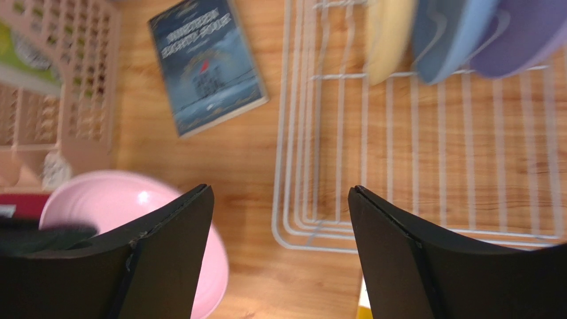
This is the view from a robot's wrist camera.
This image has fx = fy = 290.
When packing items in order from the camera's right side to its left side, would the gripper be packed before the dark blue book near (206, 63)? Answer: Yes.
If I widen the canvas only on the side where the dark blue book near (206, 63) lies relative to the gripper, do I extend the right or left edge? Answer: Left.
